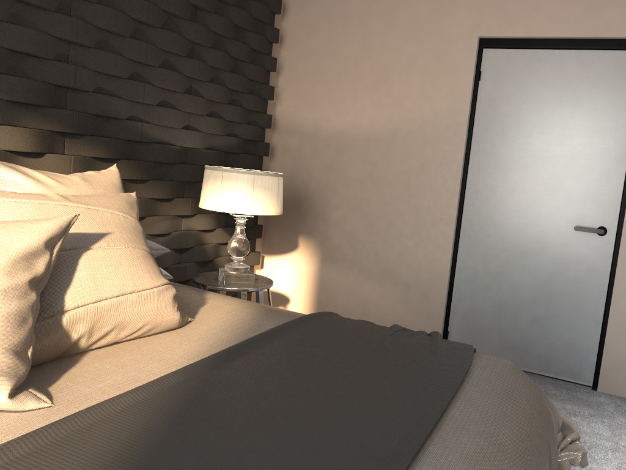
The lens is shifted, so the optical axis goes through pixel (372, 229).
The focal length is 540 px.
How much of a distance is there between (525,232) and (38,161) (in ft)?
8.78

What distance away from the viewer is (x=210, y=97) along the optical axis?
324cm

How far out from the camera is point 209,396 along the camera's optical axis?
120 cm

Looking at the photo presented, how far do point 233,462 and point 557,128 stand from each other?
293 centimetres

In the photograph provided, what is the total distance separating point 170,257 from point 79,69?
3.75ft

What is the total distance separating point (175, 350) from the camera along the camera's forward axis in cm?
151

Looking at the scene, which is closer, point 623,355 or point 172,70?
point 172,70

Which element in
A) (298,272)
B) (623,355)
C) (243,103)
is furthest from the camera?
(298,272)

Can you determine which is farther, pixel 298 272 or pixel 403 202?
pixel 298 272

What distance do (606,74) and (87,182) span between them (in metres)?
2.83

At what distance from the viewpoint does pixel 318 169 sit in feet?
12.9

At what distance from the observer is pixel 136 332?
1.53 meters

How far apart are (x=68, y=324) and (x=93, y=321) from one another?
0.07 meters

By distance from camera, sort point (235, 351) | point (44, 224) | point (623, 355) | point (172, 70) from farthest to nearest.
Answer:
point (623, 355)
point (172, 70)
point (235, 351)
point (44, 224)

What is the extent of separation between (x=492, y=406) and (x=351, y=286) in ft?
8.06

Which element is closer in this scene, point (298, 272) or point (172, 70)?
point (172, 70)

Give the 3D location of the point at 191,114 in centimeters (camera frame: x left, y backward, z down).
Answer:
(106, -316, -67)

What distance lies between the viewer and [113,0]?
8.38 ft

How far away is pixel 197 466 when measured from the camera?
3.07ft

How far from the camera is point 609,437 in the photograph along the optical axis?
2658 millimetres

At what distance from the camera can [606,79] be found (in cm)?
320

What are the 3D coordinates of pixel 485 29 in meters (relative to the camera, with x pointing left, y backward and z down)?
(-0.72, -3.40, -1.27)

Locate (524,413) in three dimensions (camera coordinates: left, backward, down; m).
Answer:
(-0.43, -1.54, 0.52)
